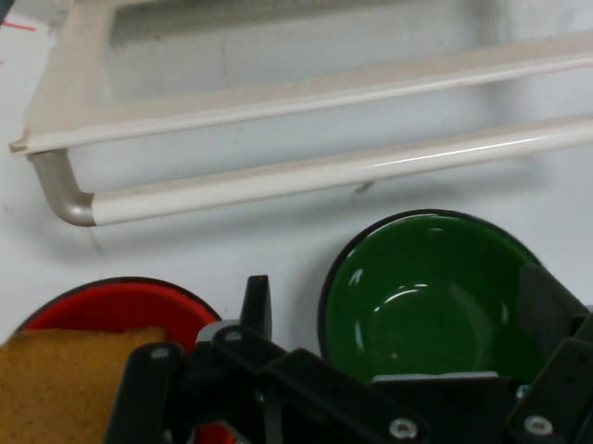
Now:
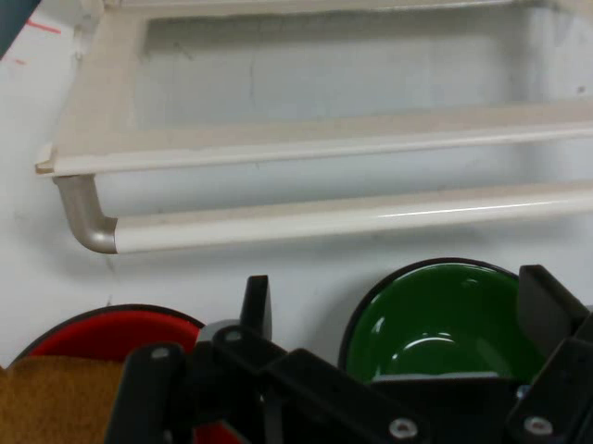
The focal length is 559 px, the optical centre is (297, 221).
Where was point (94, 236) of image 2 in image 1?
[72, 209]
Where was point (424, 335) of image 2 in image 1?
[403, 288]
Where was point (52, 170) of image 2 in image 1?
[25, 148]
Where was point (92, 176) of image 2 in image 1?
[65, 150]
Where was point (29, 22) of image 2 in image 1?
[4, 23]
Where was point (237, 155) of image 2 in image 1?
[199, 120]
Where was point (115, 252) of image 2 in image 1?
[93, 224]
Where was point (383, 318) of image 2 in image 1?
[361, 270]
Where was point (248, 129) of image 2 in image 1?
[210, 95]
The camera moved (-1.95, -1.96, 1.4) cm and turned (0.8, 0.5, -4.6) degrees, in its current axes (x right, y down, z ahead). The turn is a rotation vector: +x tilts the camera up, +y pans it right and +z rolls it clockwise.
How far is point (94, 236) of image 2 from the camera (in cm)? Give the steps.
Match in image 1: (72, 209)
Lens distortion: small
Corrected for the turn = (72, 209) rotated by (-0.8, -0.5, 4.6) degrees = (68, 199)
Parallax in y = 199 - 236 = -37 px
Pixels from centre = 199 - 221 = -22 px
Depth = (focal length * move down - pixels from centre * move ahead) / parallax = (559 * (-1.96) - (-22) * 1.4) / (-37) = (-1095.64 - (-30.8)) / (-37) = -1064.84 / (-37) = 28.8 cm
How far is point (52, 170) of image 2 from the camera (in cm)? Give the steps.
Match in image 1: (25, 148)
Lens distortion: small
Corrected for the turn = (25, 148) rotated by (-0.8, -0.5, 4.6) degrees = (26, 134)
Parallax in y = 134 - 170 = -36 px
Pixels from centre = 134 - 221 = -87 px
Depth = (focal length * move down - pixels from centre * move ahead) / parallax = (559 * (-1.96) - (-87) * 1.4) / (-36) = (-1095.64 - (-121.8)) / (-36) = -973.84 / (-36) = 27.1 cm
